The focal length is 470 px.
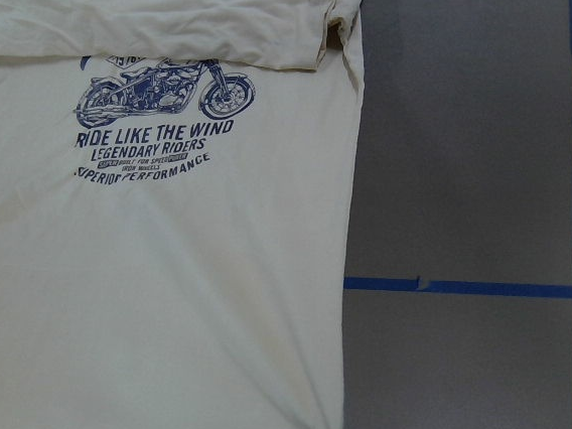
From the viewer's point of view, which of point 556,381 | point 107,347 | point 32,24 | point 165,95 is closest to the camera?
point 556,381

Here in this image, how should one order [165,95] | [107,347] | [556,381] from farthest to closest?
[165,95], [107,347], [556,381]

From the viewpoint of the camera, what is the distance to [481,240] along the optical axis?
384 mm

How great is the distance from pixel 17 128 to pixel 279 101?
263 millimetres

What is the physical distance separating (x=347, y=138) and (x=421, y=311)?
0.161 metres

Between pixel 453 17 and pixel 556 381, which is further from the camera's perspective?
pixel 453 17

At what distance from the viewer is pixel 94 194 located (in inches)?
17.60

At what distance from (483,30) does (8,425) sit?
0.534 m

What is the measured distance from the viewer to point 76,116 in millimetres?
456

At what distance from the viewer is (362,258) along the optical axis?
0.398 meters

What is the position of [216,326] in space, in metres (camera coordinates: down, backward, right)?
(0.091, -0.380, -0.057)

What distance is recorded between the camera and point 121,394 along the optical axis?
1.267 ft

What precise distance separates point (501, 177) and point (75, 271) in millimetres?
388

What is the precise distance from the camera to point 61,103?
458 millimetres

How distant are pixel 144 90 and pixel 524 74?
341 millimetres

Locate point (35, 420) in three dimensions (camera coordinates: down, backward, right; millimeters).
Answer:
(175, -399, -213)

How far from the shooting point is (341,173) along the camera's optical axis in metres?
0.403

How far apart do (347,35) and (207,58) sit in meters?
0.132

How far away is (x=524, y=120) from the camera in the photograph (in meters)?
0.389

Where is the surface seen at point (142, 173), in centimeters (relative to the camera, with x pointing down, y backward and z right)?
(-3.8, -43.5, -13.3)

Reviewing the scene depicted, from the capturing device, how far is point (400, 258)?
393 mm

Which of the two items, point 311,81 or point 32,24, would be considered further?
point 32,24

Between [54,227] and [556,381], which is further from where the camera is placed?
[54,227]
